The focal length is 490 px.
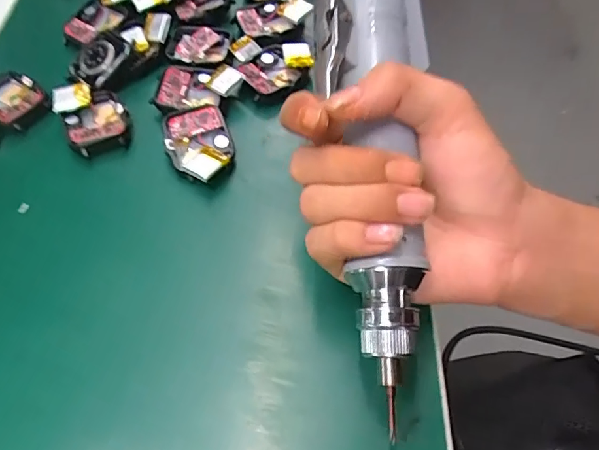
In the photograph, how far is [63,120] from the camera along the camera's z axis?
30.4 centimetres

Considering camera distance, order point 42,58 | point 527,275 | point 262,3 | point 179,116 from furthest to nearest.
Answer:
1. point 42,58
2. point 262,3
3. point 179,116
4. point 527,275

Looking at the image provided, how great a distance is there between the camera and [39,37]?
1.426ft

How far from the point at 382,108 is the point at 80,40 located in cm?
26.4

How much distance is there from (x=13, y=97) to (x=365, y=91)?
0.25 m

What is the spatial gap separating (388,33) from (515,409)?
265 mm

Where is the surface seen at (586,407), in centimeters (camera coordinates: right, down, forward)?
(19.2, 12.2, 32.9)

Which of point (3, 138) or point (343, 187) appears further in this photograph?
point (3, 138)

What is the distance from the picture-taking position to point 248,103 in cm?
32.4

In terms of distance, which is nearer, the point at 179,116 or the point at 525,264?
the point at 525,264

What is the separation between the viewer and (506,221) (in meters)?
0.20

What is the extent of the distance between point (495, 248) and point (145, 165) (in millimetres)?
205

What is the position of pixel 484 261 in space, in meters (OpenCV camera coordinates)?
(0.077, 0.015, 0.206)

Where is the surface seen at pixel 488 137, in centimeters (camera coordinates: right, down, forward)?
(7.5, -3.5, 19.7)

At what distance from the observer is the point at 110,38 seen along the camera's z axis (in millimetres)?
327

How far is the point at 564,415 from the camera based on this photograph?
327 mm

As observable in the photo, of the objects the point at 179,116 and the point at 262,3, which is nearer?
the point at 179,116

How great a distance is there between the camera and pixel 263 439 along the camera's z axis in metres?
0.21

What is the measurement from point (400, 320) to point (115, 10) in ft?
1.04

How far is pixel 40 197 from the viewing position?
28.7 centimetres

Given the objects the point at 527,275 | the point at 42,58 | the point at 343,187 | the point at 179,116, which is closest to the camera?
the point at 343,187

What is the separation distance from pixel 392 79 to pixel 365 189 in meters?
0.04

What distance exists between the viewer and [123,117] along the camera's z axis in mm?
308
